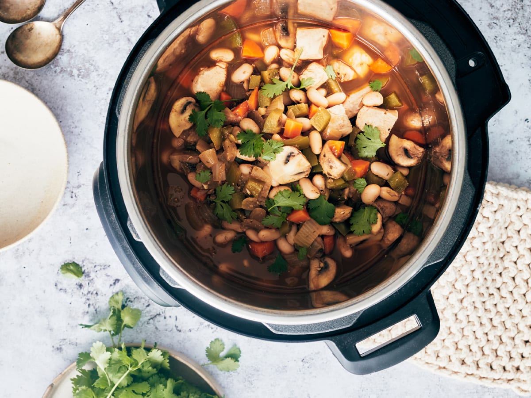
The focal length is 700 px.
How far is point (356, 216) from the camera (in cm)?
53.6
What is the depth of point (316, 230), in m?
0.536
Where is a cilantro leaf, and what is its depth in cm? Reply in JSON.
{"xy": [368, 141], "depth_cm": 53.0}
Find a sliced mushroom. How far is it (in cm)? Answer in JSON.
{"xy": [181, 114], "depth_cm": 53.0}
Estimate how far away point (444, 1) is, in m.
0.489
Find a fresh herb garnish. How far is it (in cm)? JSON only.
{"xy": [286, 84], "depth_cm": 53.4}
